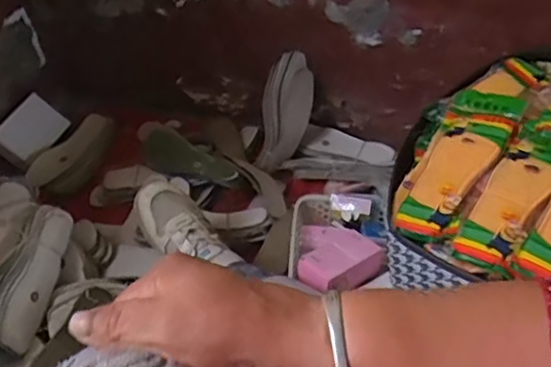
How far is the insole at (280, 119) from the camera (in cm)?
118.4
